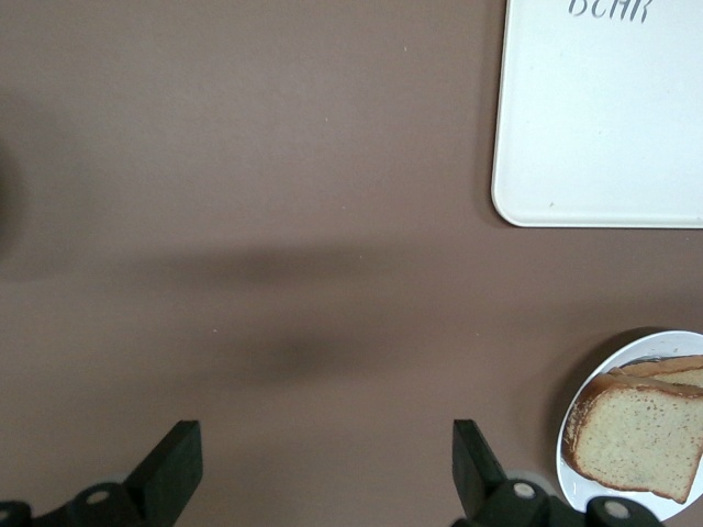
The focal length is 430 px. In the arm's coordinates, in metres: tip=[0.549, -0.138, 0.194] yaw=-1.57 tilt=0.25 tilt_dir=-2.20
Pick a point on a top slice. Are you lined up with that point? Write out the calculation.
Top slice: at (637, 434)
Where the gripper would land: (294, 290)
Gap right in the picture ≈ 0.307 m
Gap up in the picture ≈ -0.147 m
Picture right, in the arm's axes = (cos(yaw), sin(yaw)) = (cos(-1.57), sin(-1.57)) = (0.001, -1.000)
Picture up, in the arm's axes = (-sin(yaw), cos(yaw)) = (1.000, 0.001)
Move = gap right × picture right + gap up × picture up = 0.307 × (0.001, -1.000) + (-0.147) × (1.000, 0.001) = (-0.147, -0.307) m
Goal = tip + move = (0.549, -0.138) + (-0.147, -0.307) = (0.402, -0.445) m
Length of the move = √((-0.147)² + (-0.307)²) = 0.340 m
Lined up (within 0.02 m)? 0.340 ≥ 0.02, so no
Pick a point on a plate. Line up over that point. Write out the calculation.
Plate: at (614, 365)
Where the gripper would land: (294, 290)
Gap right in the picture ≈ 0.304 m
Gap up in the picture ≈ -0.092 m
Picture right, in the arm's axes = (cos(yaw), sin(yaw)) = (cos(-1.57), sin(-1.57)) = (0.001, -1.000)
Picture up, in the arm's axes = (-sin(yaw), cos(yaw)) = (1.000, 0.001)
Move = gap right × picture right + gap up × picture up = 0.304 × (0.001, -1.000) + (-0.092) × (1.000, 0.001) = (-0.092, -0.304) m
Goal = tip + move = (0.549, -0.138) + (-0.092, -0.304) = (0.457, -0.442) m
Length of the move = √((-0.092)² + (-0.304)²) = 0.318 m
Lined up to begin with (within 0.02 m)? 0.318 ≥ 0.02, so no
